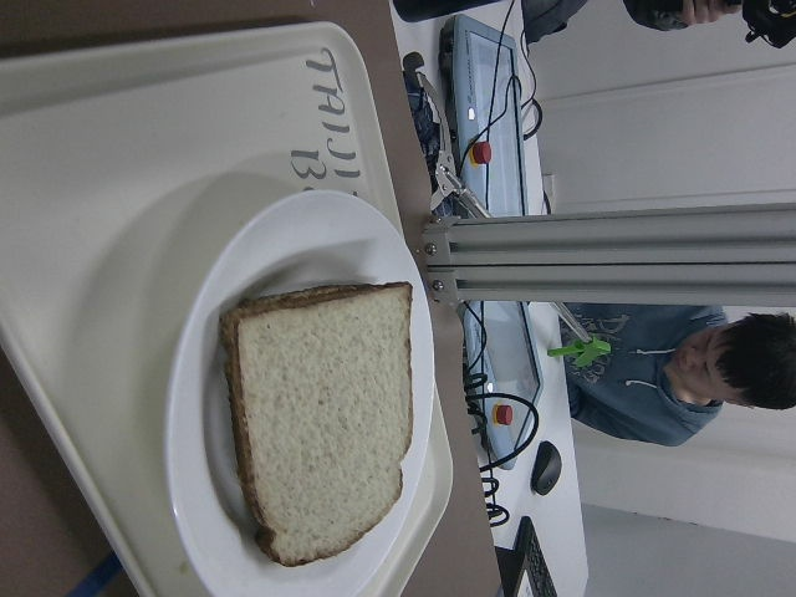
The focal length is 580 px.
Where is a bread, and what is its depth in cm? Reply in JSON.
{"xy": [319, 372], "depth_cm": 28.1}
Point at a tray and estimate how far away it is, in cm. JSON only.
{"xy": [142, 149], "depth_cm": 24.6}
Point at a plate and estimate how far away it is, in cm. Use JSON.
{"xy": [319, 236], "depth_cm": 32.2}
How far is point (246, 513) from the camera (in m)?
0.302
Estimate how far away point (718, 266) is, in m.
0.371
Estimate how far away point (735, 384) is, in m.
1.194
